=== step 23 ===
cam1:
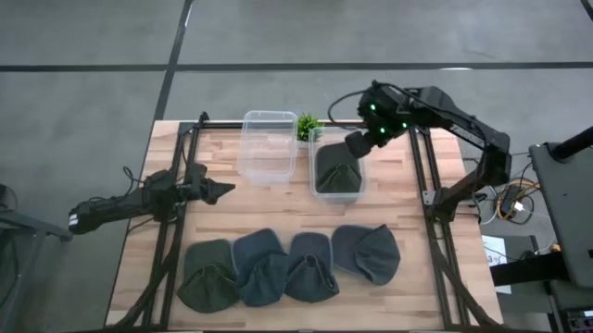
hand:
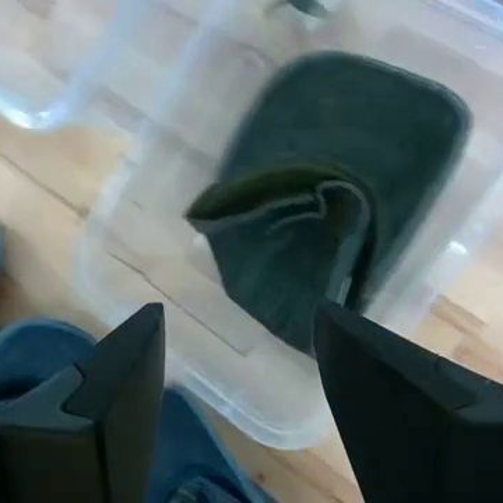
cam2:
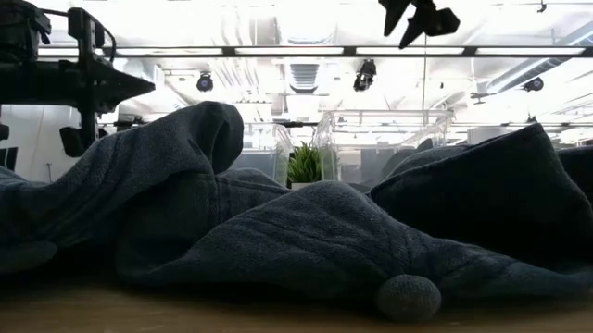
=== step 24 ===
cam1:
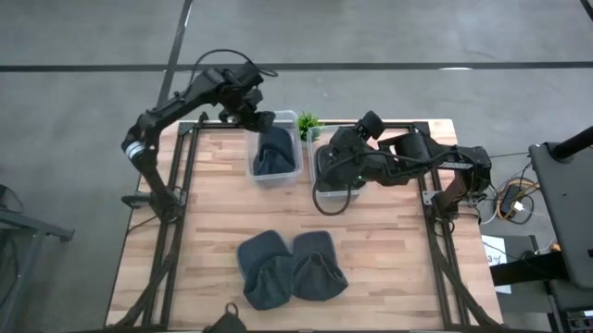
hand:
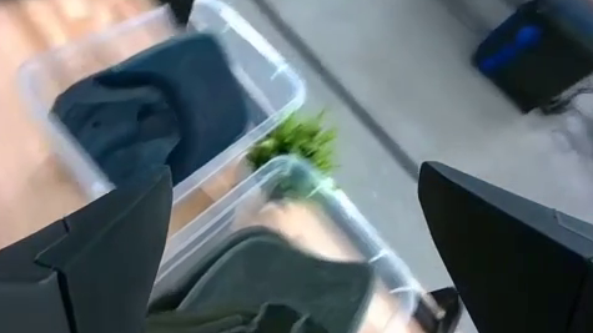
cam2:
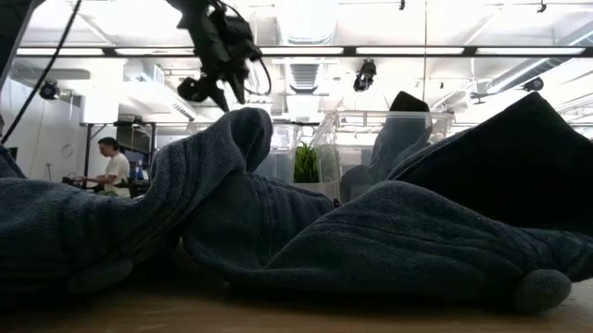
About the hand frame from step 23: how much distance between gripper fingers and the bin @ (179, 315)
0.322 m.

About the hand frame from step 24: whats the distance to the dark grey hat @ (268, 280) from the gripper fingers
0.342 m.

